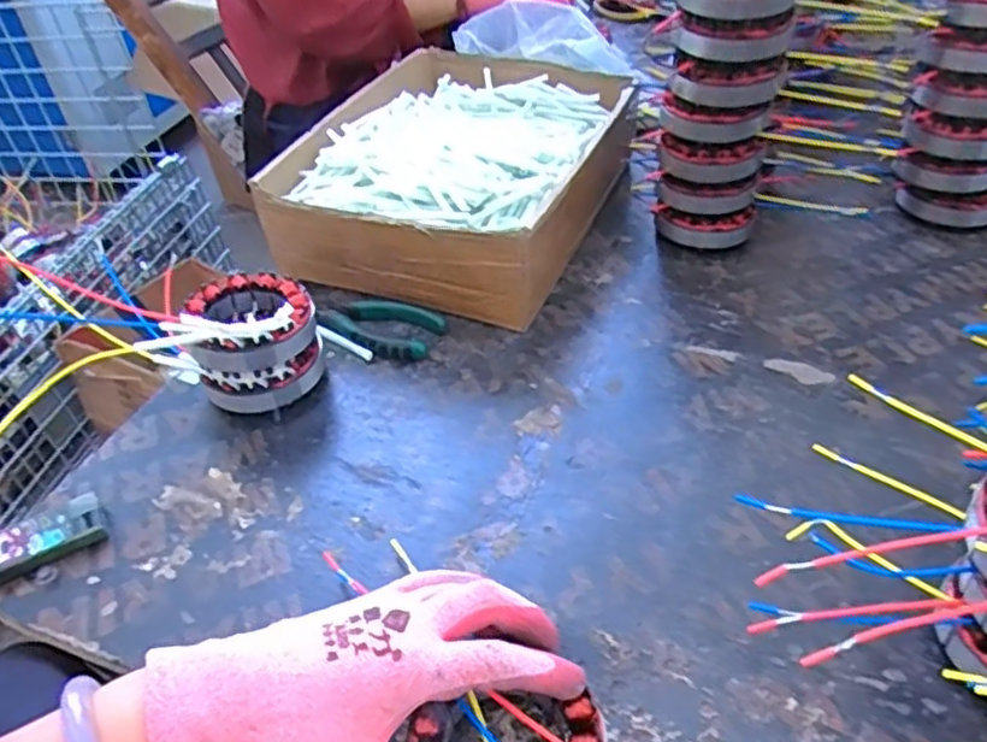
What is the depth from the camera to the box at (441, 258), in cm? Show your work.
Opposite edges: (249, 182), (617, 180)
Physical size parallel to the image plane ≈ 33.0 cm
Size in the image = sqrt((617 - 249)^2 + (182 - 180)^2) = 368 px
Focal length ≈ 760 px
Depth = focal length * physical size / size in the image = 760 * 33.0 / 368 = 68.2 cm
